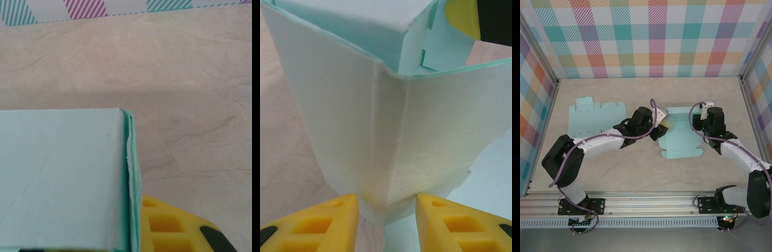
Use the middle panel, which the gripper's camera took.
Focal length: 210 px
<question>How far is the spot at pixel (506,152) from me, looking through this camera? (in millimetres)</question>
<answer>264 mm</answer>
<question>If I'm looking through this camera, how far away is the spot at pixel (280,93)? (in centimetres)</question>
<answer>29 cm</answer>
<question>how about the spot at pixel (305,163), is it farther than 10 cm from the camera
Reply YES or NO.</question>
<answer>YES</answer>
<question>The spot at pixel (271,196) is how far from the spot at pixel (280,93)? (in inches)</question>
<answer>6 in</answer>
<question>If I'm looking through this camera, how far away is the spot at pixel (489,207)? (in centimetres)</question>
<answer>23 cm</answer>
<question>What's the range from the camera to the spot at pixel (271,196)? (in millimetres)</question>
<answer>217 mm</answer>
